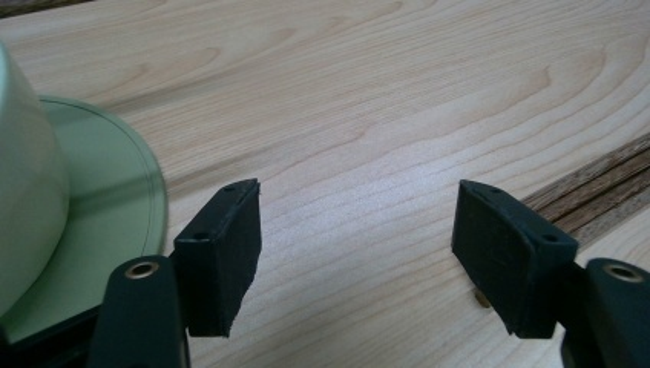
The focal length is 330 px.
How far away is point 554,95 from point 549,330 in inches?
6.92

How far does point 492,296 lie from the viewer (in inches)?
3.16

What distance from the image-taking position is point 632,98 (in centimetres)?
19.9

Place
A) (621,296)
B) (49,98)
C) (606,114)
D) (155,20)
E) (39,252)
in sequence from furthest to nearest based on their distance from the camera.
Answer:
(155,20)
(606,114)
(49,98)
(39,252)
(621,296)

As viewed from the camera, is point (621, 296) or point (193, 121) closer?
point (621, 296)

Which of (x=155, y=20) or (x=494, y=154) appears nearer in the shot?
(x=494, y=154)

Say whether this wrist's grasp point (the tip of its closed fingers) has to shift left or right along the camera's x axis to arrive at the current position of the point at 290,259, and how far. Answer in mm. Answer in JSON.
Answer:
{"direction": "left", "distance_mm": 24}

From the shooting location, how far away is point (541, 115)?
188mm

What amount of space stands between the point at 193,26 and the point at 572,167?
0.769 feet

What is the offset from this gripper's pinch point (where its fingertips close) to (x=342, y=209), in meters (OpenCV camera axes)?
(-0.002, 0.004, 0.037)

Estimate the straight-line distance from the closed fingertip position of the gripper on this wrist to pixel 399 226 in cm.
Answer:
4.3

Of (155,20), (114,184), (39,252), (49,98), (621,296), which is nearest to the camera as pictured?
(621,296)

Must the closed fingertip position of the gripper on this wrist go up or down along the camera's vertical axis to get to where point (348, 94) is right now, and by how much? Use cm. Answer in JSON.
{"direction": "up", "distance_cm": 5.8}

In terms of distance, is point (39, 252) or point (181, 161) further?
point (181, 161)

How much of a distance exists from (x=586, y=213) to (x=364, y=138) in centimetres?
10.9

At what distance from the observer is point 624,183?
0.537ft

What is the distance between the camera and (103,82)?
183 mm

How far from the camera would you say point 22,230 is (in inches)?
3.55

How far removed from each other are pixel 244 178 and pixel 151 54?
107 millimetres

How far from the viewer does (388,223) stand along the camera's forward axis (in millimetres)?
148

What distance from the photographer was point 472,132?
178 mm

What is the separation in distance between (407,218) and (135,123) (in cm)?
14.3

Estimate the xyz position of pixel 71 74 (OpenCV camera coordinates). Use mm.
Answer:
(-142, -62, 184)

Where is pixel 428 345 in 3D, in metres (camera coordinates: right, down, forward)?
(0.038, 0.060, 0.123)

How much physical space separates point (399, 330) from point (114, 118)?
0.541 feet

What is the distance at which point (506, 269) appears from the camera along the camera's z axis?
75 mm

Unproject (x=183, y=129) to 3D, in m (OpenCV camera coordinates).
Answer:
(-0.072, -0.028, 0.169)
